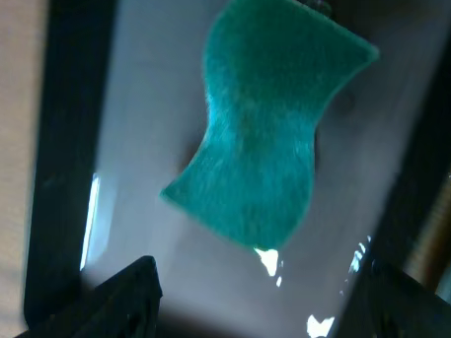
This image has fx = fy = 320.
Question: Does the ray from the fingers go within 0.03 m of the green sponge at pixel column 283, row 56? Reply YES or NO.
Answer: NO.

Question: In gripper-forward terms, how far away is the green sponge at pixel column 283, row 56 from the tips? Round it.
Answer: 8 cm.

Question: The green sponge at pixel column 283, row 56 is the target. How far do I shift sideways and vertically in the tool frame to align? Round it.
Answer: Right by 1 cm / up by 5 cm.

